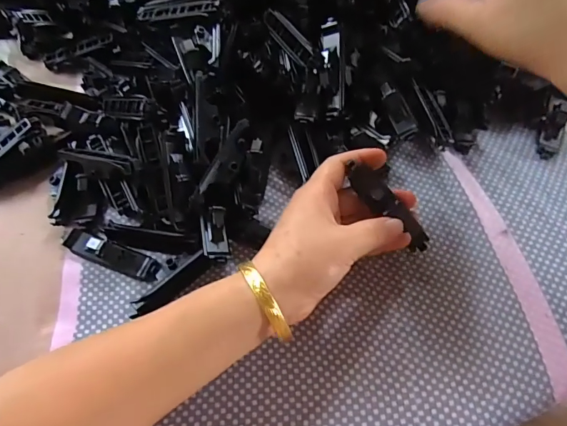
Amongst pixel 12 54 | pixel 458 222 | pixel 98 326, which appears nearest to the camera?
pixel 98 326

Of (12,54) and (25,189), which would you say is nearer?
(25,189)

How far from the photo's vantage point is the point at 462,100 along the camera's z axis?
34.8 centimetres

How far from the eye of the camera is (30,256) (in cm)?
30.2

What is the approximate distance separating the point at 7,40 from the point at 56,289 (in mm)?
314

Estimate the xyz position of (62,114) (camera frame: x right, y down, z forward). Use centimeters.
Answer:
(-18.9, -8.4, 34.2)

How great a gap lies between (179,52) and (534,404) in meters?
0.361

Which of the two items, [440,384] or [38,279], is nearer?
[440,384]

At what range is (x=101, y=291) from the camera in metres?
0.292

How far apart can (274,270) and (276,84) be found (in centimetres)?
17.7

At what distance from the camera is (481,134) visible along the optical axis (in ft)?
1.154

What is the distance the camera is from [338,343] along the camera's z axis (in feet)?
0.881

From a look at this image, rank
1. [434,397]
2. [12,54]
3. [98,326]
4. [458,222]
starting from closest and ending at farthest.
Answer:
[434,397] → [98,326] → [458,222] → [12,54]

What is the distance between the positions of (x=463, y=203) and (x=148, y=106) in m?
0.258

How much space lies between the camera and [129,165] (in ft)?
0.965

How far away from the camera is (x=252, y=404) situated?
0.253 m

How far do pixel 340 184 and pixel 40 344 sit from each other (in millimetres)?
228

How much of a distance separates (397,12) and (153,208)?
267 mm

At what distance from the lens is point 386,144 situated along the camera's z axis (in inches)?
13.04

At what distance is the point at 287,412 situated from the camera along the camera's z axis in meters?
0.250

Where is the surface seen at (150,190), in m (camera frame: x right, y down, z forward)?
(-0.101, -0.017, 0.303)

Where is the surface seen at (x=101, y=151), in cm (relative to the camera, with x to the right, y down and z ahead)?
(-14.9, -5.1, 32.7)
